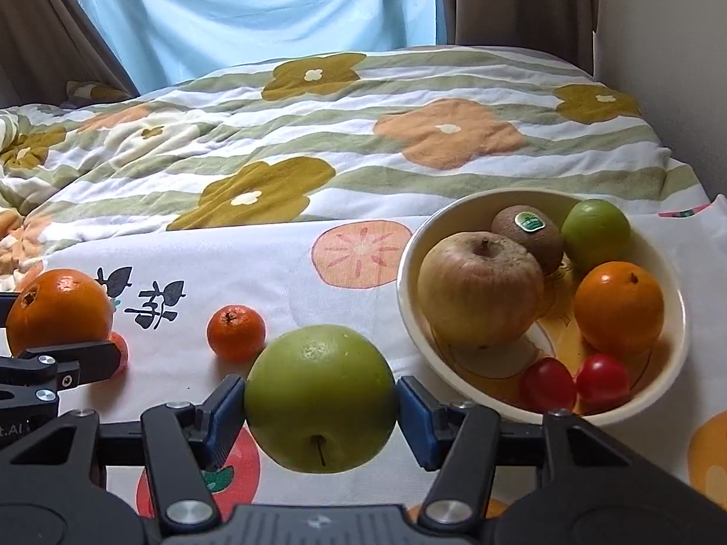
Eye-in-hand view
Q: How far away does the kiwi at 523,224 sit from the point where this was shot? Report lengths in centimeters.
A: Somewhere near 27.4cm.
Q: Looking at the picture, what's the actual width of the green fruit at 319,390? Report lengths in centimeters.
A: About 4.5cm across.
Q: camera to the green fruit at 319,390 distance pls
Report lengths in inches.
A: It's 4.7in away.
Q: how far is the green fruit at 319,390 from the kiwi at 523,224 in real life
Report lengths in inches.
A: The distance is about 8.6in.
